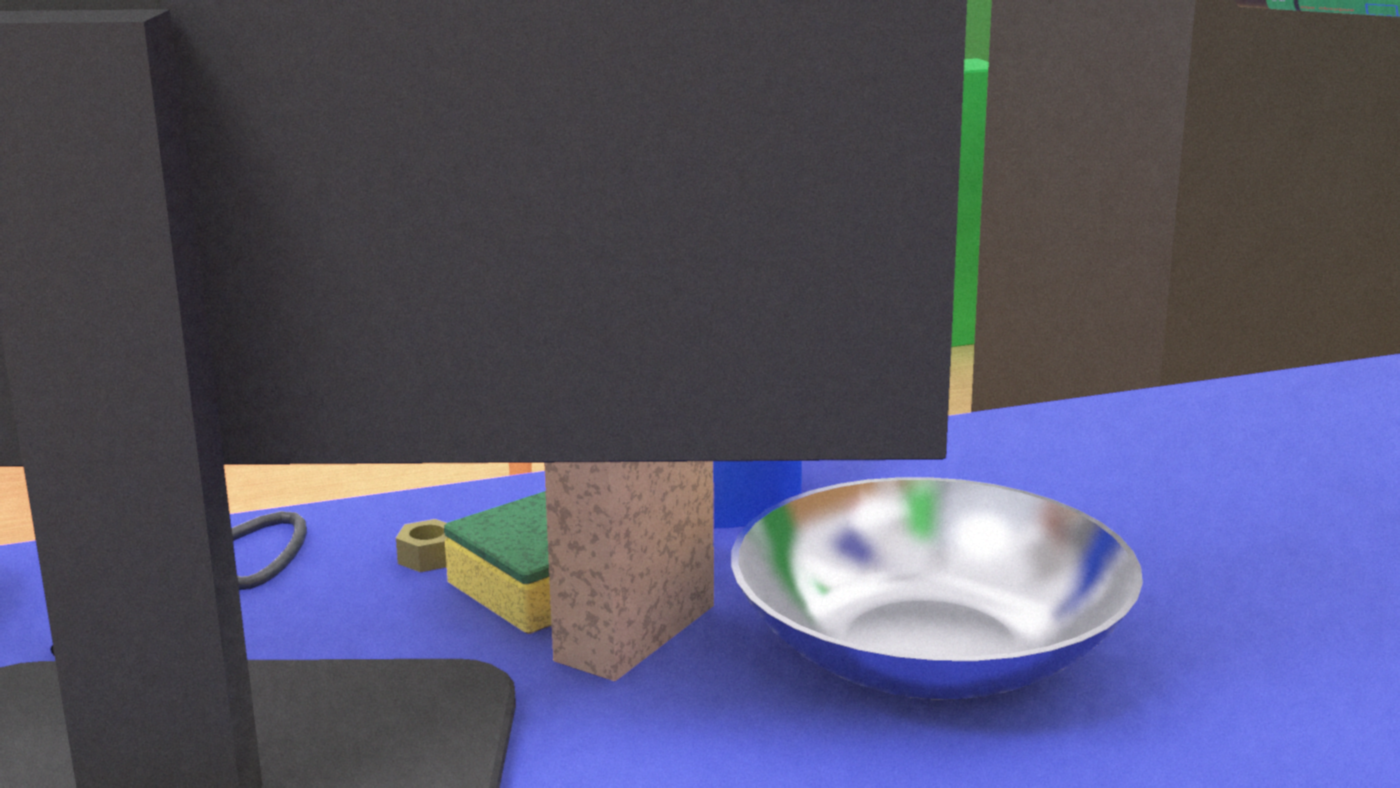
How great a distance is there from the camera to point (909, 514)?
76.0cm

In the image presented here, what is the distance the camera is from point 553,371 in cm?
54.3

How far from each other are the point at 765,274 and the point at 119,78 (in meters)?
0.200

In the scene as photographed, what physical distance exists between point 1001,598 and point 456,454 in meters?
0.283

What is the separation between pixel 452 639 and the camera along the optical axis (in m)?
0.714

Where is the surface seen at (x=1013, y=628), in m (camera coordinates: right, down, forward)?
(0.132, 0.099, 0.710)

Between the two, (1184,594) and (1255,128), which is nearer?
(1184,594)

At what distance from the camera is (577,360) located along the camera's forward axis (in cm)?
54.2

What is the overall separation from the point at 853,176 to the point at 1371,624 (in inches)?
13.84

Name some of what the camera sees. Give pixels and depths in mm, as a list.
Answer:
- box [626, 558]: 669 mm

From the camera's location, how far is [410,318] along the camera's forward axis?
0.537m

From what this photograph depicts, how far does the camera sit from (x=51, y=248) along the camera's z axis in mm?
502

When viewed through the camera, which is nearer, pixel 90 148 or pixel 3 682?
pixel 90 148

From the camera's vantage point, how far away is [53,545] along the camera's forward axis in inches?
21.11

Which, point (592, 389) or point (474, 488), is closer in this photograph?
point (592, 389)

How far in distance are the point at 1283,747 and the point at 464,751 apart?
0.304 m

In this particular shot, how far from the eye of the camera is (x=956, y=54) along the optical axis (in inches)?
19.94

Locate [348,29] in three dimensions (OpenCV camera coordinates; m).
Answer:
(-0.105, -0.109, 0.505)
